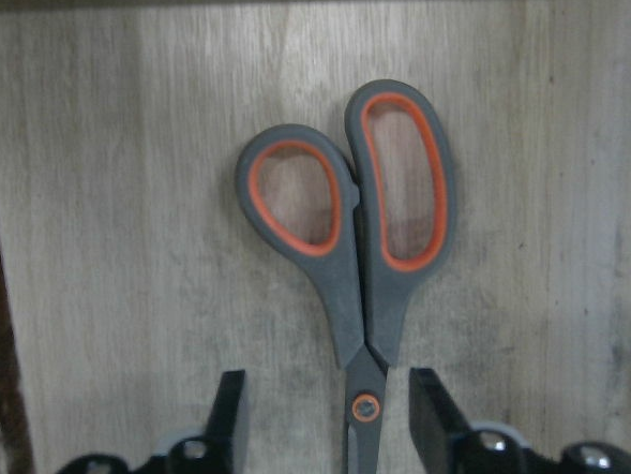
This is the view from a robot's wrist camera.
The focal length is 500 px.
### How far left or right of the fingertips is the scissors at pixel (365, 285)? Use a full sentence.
The sideways correction needed to align the end effector with the scissors at pixel (365, 285) is 0.6 inches right.

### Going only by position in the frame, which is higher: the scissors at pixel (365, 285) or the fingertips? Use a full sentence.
In the frame, the scissors at pixel (365, 285) appears higher than the fingertips.

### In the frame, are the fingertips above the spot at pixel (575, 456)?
Yes.

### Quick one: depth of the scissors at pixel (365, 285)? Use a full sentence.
Looking through the camera, the scissors at pixel (365, 285) is about 7.2 inches away.

